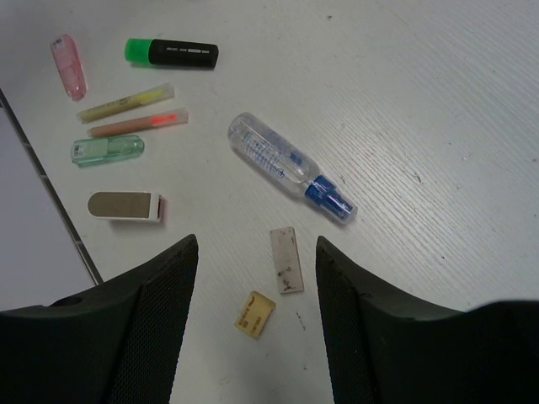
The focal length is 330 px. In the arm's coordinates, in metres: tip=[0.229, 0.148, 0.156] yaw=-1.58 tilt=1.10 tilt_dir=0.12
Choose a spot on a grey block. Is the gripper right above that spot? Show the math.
Grey block: pixel (285, 259)
Spot straight below the gripper: (303, 258)
Gap right in the image ≈ -0.014 m
Gap up in the image ≈ -0.001 m
Image right, in the arm's axes = (cos(yaw), sin(yaw)) = (cos(-1.58), sin(-1.58)) = (-0.009, -1.000)
Image up, in the arm's axes = (-sin(yaw), cos(yaw)) = (1.000, -0.009)
Move = gap right × image right + gap up × image up = -0.014 × (-0.009, -1.000) + (-0.001) × (1.000, -0.009) = (-0.001, 0.014) m
Goal = tip + move = (0.229, 0.148) + (-0.001, 0.014) = (0.228, 0.162) m
Length of the move = √((-0.001)² + 0.014²) = 0.014 m
Lined up (within 0.02 m)? 0.014 < 0.02, so yes
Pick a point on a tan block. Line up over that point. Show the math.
Tan block: pixel (255, 314)
Spot straight below the gripper: (303, 258)
Gap right in the image ≈ -0.040 m
Gap up in the image ≈ -0.046 m
Image right, in the arm's axes = (cos(yaw), sin(yaw)) = (cos(-1.58), sin(-1.58)) = (-0.009, -1.000)
Image up, in the arm's axes = (-sin(yaw), cos(yaw)) = (1.000, -0.009)
Move = gap right × image right + gap up × image up = -0.040 × (-0.009, -1.000) + (-0.046) × (1.000, -0.009) = (-0.046, 0.040) m
Goal = tip + move = (0.229, 0.148) + (-0.046, 0.040) = (0.183, 0.188) m
Length of the move = √((-0.046)² + 0.040²) = 0.061 m
Lined up already (within 0.02 m)? 0.061 ≥ 0.02, so no
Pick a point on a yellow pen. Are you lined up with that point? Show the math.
Yellow pen: pixel (126, 102)
Spot straight below the gripper: (303, 258)
Gap right in the image ≈ -0.188 m
Gap up in the image ≈ 0.165 m
Image right, in the arm's axes = (cos(yaw), sin(yaw)) = (cos(-1.58), sin(-1.58)) = (-0.009, -1.000)
Image up, in the arm's axes = (-sin(yaw), cos(yaw)) = (1.000, -0.009)
Move = gap right × image right + gap up × image up = -0.188 × (-0.009, -1.000) + 0.165 × (1.000, -0.009) = (0.167, 0.187) m
Goal = tip + move = (0.229, 0.148) + (0.167, 0.187) = (0.396, 0.335) m
Length of the move = √(0.167² + 0.187²) = 0.251 m
Lined up (within 0.02 m)? 0.251 ≥ 0.02, so no
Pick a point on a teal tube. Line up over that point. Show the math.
Teal tube: pixel (108, 151)
Spot straight below the gripper: (303, 258)
Gap right in the image ≈ -0.204 m
Gap up in the image ≈ 0.111 m
Image right, in the arm's axes = (cos(yaw), sin(yaw)) = (cos(-1.58), sin(-1.58)) = (-0.009, -1.000)
Image up, in the arm's axes = (-sin(yaw), cos(yaw)) = (1.000, -0.009)
Move = gap right × image right + gap up × image up = -0.204 × (-0.009, -1.000) + 0.111 × (1.000, -0.009) = (0.113, 0.203) m
Goal = tip + move = (0.229, 0.148) + (0.113, 0.203) = (0.342, 0.351) m
Length of the move = √(0.113² + 0.203²) = 0.232 m
Lined up already (within 0.02 m)? 0.232 ≥ 0.02, so no
